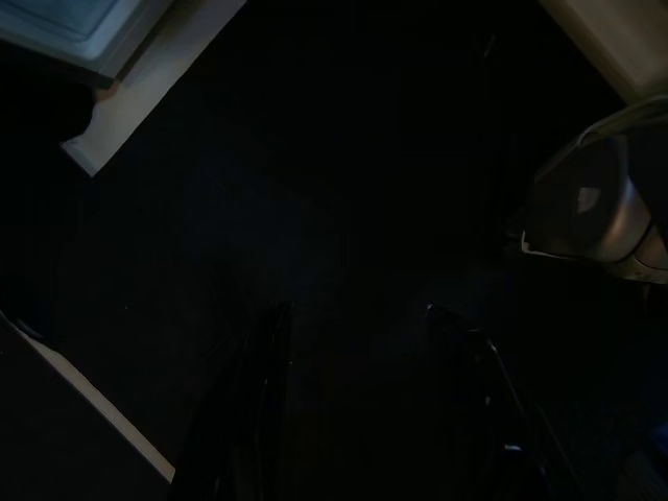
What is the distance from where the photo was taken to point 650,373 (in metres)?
0.47

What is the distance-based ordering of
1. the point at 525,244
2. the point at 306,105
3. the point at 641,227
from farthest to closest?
the point at 306,105, the point at 525,244, the point at 641,227

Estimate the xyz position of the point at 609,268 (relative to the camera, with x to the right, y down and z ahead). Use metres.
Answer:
(0.161, 0.011, 0.252)

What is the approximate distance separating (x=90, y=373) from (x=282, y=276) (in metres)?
0.30

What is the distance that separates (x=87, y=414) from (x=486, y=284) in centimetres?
55.0

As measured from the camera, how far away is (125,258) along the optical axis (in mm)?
536

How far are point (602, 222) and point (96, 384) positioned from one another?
608mm

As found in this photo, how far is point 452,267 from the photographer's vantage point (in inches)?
18.99

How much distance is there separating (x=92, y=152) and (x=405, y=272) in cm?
40.7

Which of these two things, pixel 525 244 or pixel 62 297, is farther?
pixel 62 297

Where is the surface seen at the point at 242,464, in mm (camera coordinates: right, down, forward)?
(-15, 34, 67)

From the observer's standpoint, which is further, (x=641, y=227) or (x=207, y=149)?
(x=207, y=149)

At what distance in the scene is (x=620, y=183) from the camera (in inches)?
8.62

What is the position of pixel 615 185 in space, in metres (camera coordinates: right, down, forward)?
(0.146, -0.034, 0.222)

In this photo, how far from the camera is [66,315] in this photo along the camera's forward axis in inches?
21.93

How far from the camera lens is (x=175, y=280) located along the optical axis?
0.53 m

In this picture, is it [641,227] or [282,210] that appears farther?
[282,210]

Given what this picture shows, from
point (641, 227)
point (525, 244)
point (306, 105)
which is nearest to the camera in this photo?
point (641, 227)

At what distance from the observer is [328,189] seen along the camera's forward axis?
19.39 inches

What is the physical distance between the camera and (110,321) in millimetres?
550

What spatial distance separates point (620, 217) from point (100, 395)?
61.7cm

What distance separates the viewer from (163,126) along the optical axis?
1.664 feet

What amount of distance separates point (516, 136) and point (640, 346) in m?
0.27
